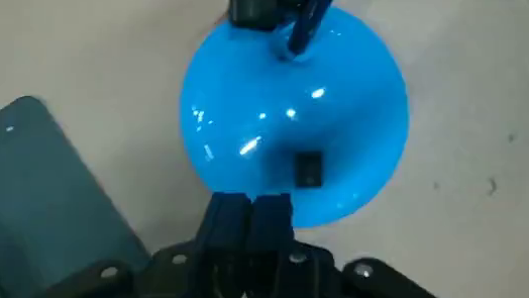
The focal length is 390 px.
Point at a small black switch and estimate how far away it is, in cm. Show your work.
Location: (310, 170)
Edge pixels: (308, 152), (308, 188)
Apparent span = 188 - 152 = 36 px
Actual span ≈ 1.9 cm
Distance = focal length × actual span / apparent span = 390 × 1.9 / 36 = 20.6 cm
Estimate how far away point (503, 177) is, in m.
0.246
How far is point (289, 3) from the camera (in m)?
0.169
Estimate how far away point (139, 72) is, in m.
0.241
